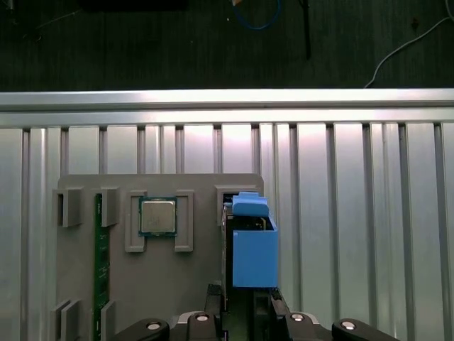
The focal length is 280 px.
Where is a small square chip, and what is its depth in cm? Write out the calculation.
Pixel: (158, 211)
Edges: (157, 197), (157, 234)
Span in the image = 234 - 197 = 37 px
Physical span ~ 3.5 cm
Distance = focal length * physical span / span in the image = 280 * 3.5 / 37 = 26.5 cm
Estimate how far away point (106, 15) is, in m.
1.10
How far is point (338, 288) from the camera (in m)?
0.29
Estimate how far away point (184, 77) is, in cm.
109.7
